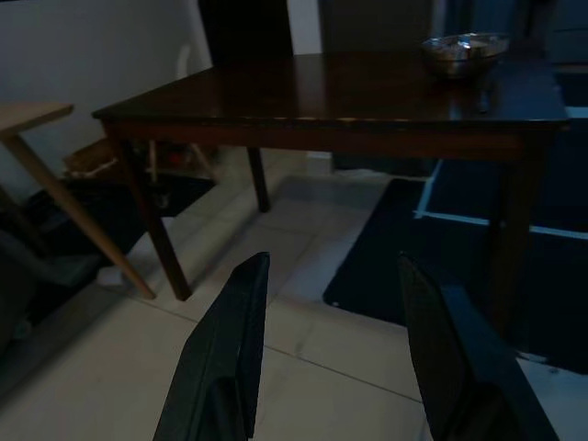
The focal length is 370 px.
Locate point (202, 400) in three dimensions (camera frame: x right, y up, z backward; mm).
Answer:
(-15, -31, -62)

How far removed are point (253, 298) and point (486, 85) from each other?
28.71 inches

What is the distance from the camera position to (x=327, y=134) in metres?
0.651

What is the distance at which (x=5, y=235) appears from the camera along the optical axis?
43.85 inches

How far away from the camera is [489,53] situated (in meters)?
0.657

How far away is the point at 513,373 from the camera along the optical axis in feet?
0.218

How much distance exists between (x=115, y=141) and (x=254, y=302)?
0.993 metres

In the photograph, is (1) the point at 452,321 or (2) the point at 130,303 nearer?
(1) the point at 452,321

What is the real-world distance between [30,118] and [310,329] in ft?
2.964

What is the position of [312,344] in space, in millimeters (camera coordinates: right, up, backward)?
(50, -359, -1035)

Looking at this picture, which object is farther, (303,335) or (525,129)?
(303,335)

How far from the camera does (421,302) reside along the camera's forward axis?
90mm

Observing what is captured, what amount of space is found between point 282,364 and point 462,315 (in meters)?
0.994

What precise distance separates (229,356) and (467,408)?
0.149 feet

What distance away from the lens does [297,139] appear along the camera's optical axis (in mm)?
687

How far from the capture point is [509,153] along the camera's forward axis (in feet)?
1.778

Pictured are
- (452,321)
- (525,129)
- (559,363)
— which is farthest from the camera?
(559,363)

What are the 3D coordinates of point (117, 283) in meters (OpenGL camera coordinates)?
(-0.648, -0.245, -1.347)

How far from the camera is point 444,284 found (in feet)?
0.280

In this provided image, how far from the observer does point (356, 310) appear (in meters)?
1.109

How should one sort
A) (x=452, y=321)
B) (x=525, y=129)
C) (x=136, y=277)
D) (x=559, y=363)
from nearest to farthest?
1. (x=452, y=321)
2. (x=525, y=129)
3. (x=559, y=363)
4. (x=136, y=277)

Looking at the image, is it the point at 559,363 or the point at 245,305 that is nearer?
the point at 245,305
